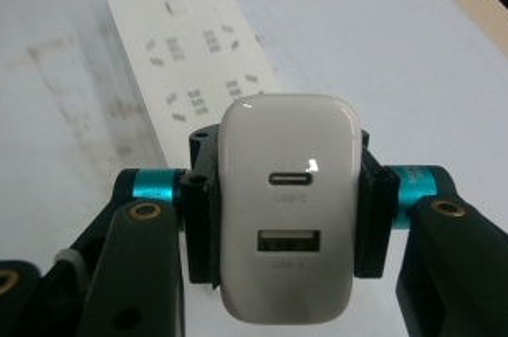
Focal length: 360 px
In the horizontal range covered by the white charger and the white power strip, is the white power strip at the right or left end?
Left
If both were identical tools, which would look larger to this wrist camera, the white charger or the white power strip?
The white charger
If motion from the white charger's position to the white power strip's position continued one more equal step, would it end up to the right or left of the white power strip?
Left
